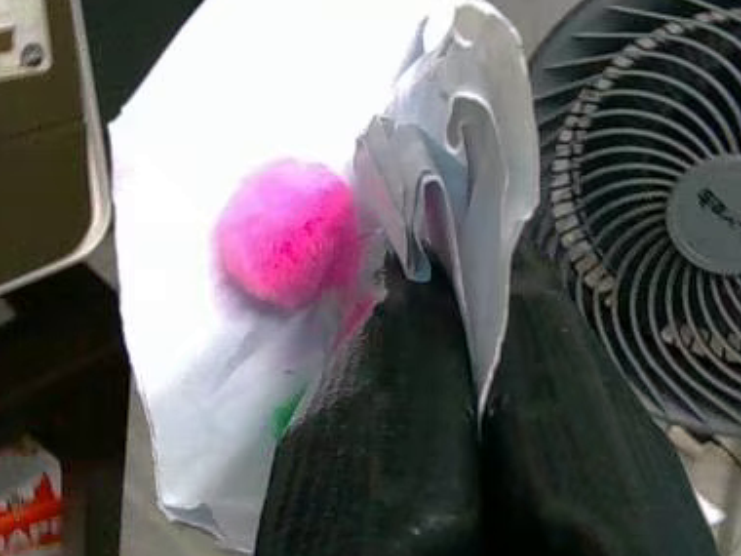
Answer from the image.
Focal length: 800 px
Input: will need to grip the pink pompom, how wide is it
Report lengths in centimetres.
Output: 2.1 centimetres.
Input: Find the distance between the pink pompom and the camera. Report lengths in centimetres.
Output: 11.2 centimetres.
